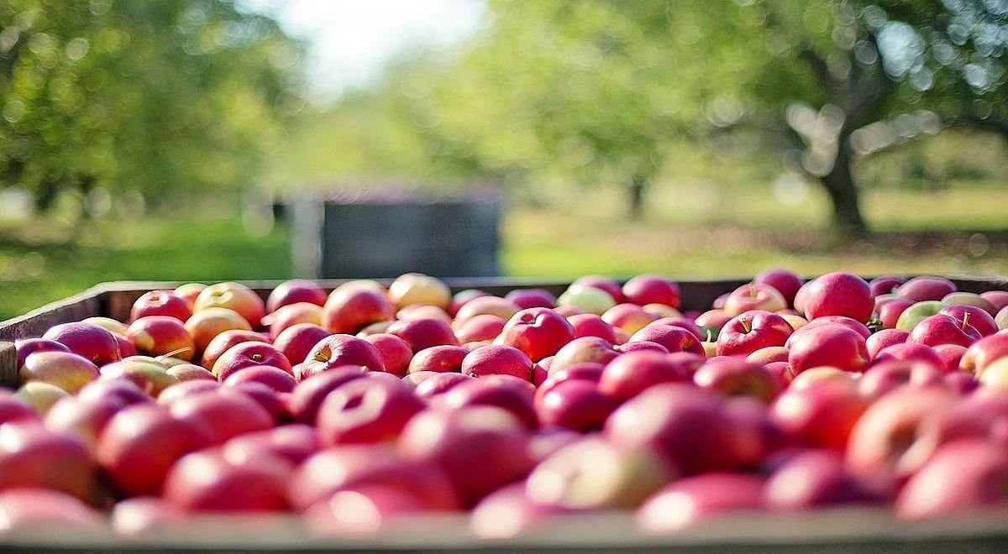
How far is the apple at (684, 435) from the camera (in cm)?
133.3
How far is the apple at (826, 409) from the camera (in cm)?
149.1
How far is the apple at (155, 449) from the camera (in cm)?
147.1
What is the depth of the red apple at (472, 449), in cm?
137.7
